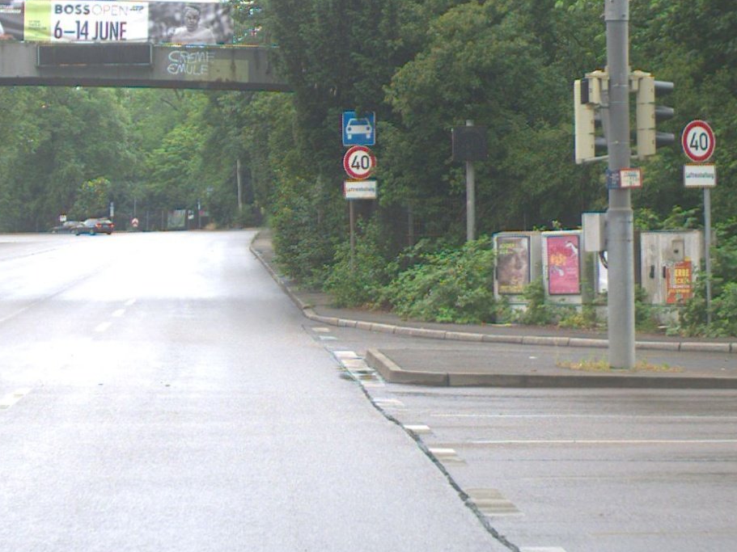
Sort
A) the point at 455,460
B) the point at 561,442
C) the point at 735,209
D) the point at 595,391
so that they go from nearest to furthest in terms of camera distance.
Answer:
the point at 455,460 < the point at 561,442 < the point at 595,391 < the point at 735,209

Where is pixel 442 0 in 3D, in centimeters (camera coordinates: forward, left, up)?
(4955, -132, 490)

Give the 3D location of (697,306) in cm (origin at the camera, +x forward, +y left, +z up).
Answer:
(3992, -471, -43)

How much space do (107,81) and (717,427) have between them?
4125 centimetres

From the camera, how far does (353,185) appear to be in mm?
55954

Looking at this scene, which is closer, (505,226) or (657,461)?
(657,461)

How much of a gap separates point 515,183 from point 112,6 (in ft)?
52.4

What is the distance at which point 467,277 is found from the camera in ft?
141

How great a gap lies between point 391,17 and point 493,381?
71.7ft

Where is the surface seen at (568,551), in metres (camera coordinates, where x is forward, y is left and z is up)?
(13.38, -0.96, -1.32)

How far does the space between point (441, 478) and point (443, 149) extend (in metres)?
30.7

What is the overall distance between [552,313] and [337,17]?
992 cm

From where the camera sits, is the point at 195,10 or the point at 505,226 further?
the point at 195,10

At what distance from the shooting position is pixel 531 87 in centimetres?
4839

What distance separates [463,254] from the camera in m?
44.3

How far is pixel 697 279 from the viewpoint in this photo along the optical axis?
40.4 meters

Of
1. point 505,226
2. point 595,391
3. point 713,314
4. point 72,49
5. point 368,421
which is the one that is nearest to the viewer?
point 368,421

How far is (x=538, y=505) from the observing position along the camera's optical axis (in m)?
15.7

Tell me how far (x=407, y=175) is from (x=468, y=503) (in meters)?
32.8

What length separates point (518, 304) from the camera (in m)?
42.8

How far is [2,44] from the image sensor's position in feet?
196

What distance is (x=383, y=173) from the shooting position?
49.4 metres

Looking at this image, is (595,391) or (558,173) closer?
(595,391)
